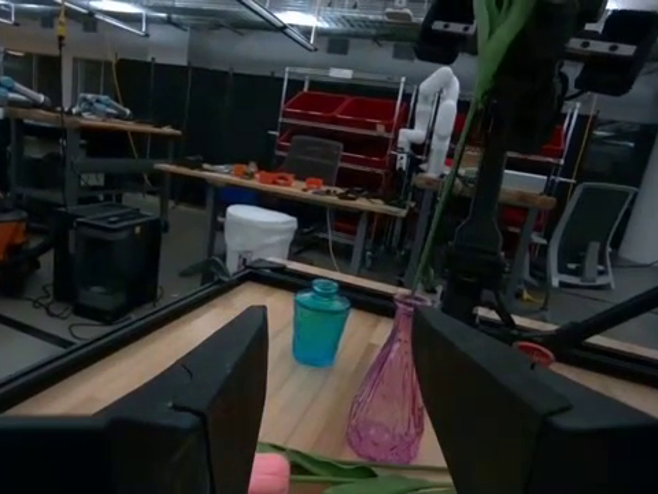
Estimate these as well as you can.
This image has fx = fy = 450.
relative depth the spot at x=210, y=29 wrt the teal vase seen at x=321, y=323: 4.27 metres.
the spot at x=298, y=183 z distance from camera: 3.07 metres.
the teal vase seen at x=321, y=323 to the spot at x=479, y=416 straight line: 0.45 metres.
